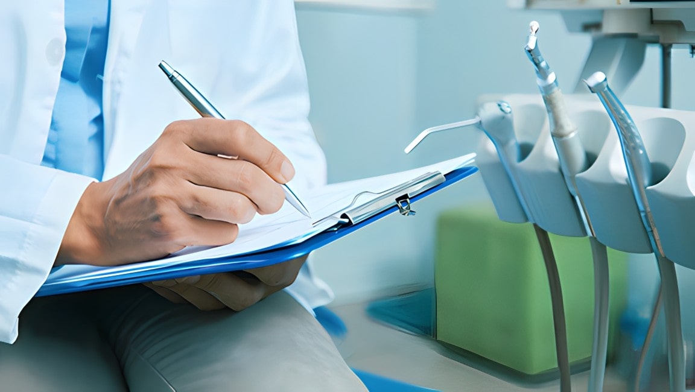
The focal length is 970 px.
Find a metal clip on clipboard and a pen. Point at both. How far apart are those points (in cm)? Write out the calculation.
Metal clip on clipboard: at (389, 199), depth ≈ 58.8 cm
Pen: at (213, 113), depth ≈ 61.3 cm
Difference in the image plane ≈ 12.3 cm
Depth difference = 61.3 - 58.8 = 2.5 cm
Total distance = √(difference in the image plane² + depth difference²) = √(12.3² + 2.5²) = 12.6 cm
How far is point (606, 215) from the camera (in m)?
0.954
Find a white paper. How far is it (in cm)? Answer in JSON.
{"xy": [274, 223], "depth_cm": 65.0}
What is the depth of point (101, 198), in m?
0.629
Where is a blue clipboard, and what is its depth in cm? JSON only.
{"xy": [251, 256], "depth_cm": 54.6}
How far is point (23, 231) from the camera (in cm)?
61.6
